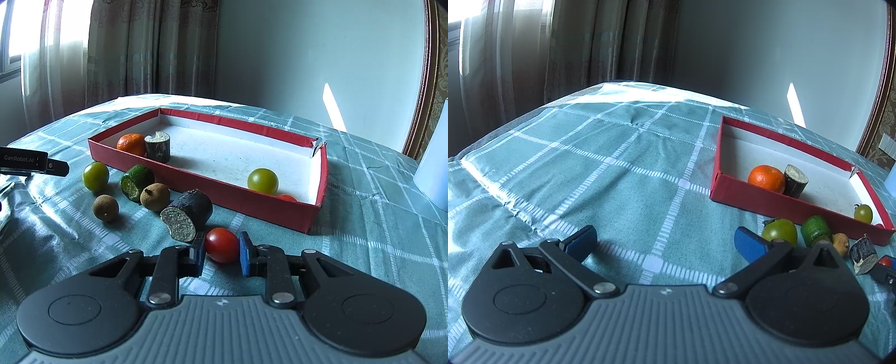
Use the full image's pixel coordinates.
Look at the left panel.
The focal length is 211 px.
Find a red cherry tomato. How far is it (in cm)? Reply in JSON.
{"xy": [223, 245], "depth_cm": 13.3}
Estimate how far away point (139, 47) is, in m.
0.766
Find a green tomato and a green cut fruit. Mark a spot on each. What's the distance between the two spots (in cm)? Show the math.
Green tomato: pixel (262, 181), depth ≈ 21.4 cm
Green cut fruit: pixel (136, 182), depth ≈ 20.3 cm
Offset across the image ≈ 12.9 cm
Depth offset = 21.4 - 20.3 = 1.1 cm
Straight-line distance = √(offset across the image² + depth offset²) = √(12.9² + 1.1²) = 12.9 cm
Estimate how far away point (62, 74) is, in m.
0.621
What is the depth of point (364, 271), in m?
0.151
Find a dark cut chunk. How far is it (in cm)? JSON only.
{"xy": [187, 214], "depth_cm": 16.1}
